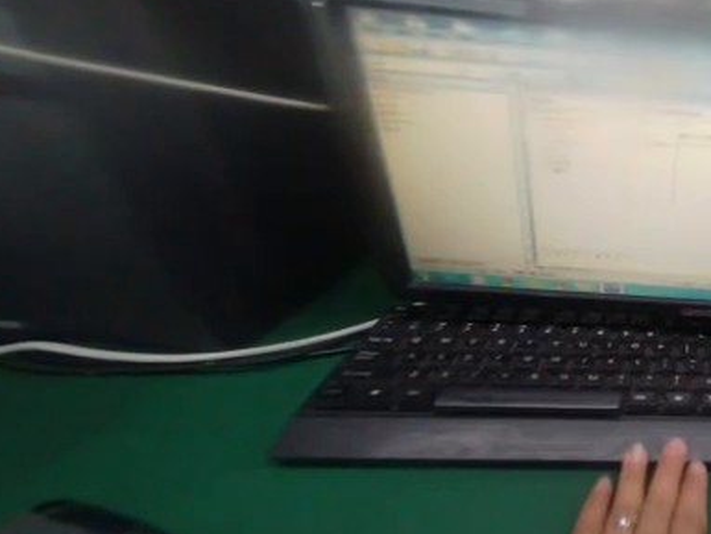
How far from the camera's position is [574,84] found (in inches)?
12.92

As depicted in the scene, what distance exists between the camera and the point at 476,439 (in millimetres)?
406

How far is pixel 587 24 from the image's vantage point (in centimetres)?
30.4

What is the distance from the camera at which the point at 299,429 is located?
18.21 inches

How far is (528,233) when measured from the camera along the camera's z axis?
413mm

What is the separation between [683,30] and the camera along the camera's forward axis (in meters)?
0.279

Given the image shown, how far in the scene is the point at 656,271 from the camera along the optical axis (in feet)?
1.273

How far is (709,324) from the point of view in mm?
412
